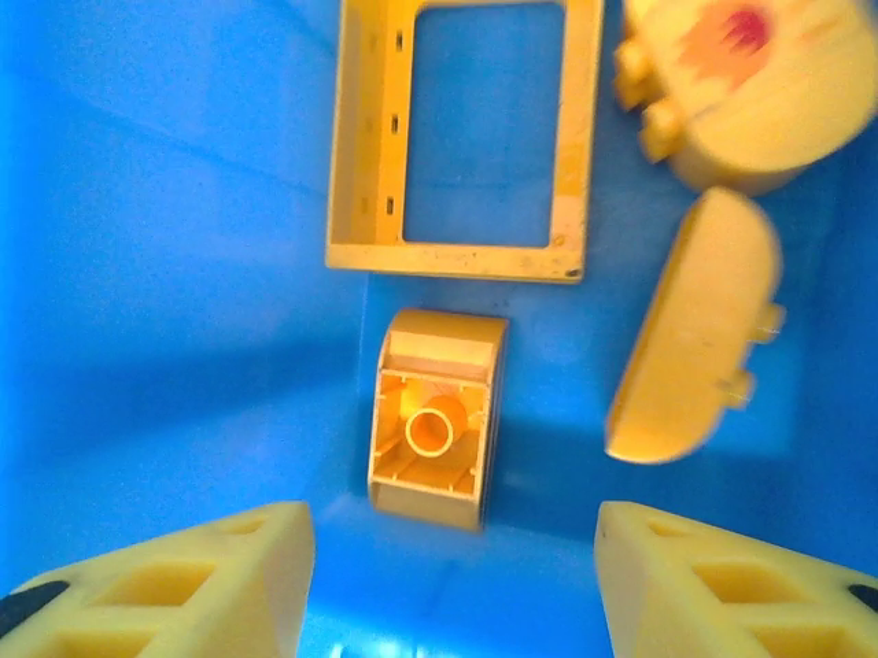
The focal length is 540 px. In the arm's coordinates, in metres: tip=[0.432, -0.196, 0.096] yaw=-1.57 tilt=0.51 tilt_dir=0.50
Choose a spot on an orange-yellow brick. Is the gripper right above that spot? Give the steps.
Orange-yellow brick: pixel (430, 418)
Spot straight below the gripper: (514, 445)
Offset right in the image ≈ -0.021 m
Offset up in the image ≈ 0.010 m
Image right, in the arm's axes = (cos(yaw), sin(yaw)) = (cos(-1.57), sin(-1.57)) = (0.001, -1.000)
Image up, in the arm's axes = (-sin(yaw), cos(yaw)) = (1.000, 0.001)
Move = offset right × image right + offset up × image up = -0.021 × (0.001, -1.000) + 0.010 × (1.000, 0.001) = (0.010, 0.021) m
Goal = tip + move = (0.432, -0.196) + (0.010, 0.021) = (0.442, -0.175) m
Length of the move = √(0.010² + 0.021²) = 0.023 m
Lined up (within 0.02 m)? 0.023 ≥ 0.02, so no
